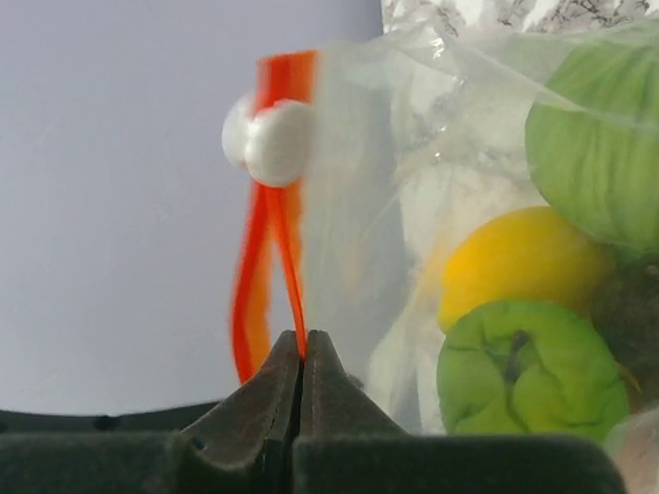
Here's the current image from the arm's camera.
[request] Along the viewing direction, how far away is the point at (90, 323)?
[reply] Approx. 56.7cm.
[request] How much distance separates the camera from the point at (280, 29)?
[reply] Approx. 60.0cm.
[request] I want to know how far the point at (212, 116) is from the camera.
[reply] Approx. 58.6cm.
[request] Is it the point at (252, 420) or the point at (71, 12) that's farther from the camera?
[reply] The point at (71, 12).
